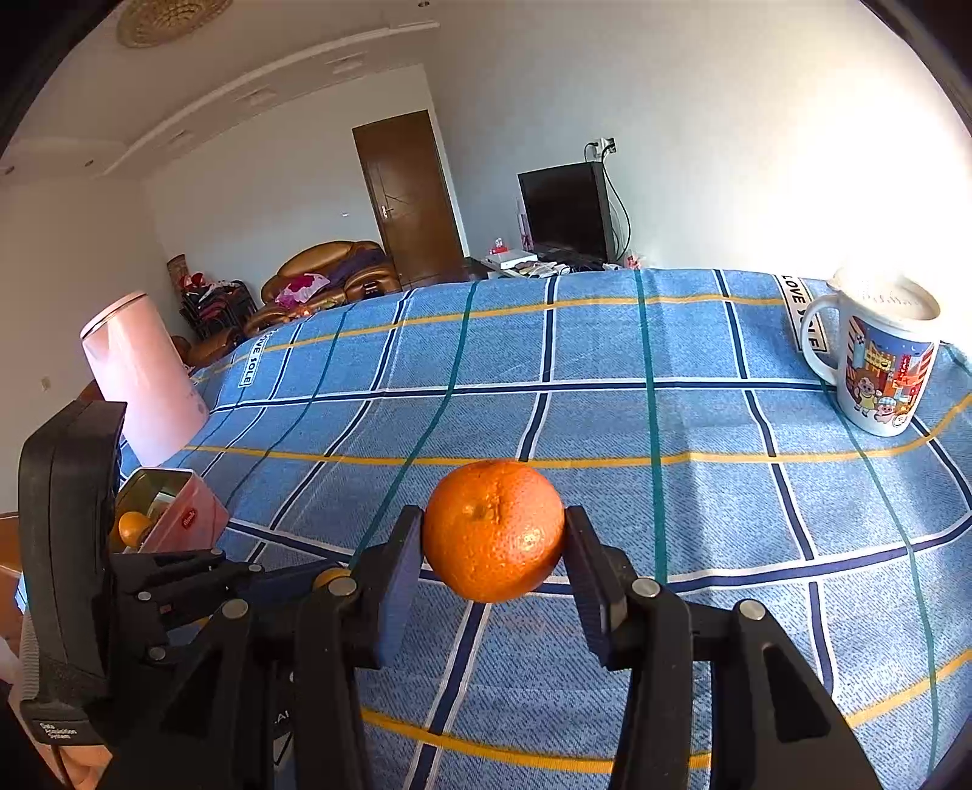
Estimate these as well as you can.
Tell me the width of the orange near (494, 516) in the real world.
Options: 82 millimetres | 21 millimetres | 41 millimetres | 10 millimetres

41 millimetres

